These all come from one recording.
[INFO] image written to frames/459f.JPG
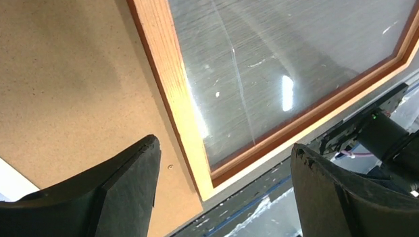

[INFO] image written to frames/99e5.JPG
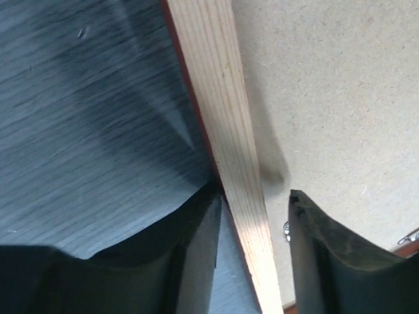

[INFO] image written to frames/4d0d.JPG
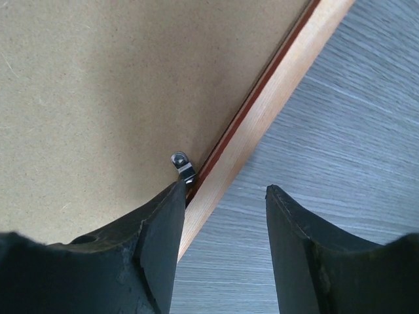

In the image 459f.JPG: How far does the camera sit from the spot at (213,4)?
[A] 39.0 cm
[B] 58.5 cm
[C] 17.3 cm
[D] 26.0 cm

C

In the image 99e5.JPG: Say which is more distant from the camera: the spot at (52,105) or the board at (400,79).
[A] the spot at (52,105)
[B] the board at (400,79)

B

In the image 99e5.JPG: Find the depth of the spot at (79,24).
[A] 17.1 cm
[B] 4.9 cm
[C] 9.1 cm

C

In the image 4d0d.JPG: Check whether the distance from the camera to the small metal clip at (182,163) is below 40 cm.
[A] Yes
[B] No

A

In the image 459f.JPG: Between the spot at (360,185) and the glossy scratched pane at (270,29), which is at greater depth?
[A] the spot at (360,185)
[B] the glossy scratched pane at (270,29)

B

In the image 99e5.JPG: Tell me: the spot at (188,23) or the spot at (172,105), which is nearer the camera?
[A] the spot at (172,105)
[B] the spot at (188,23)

B

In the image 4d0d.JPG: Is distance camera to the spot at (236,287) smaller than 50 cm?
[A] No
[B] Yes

B

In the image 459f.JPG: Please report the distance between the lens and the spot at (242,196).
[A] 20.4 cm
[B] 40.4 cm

B

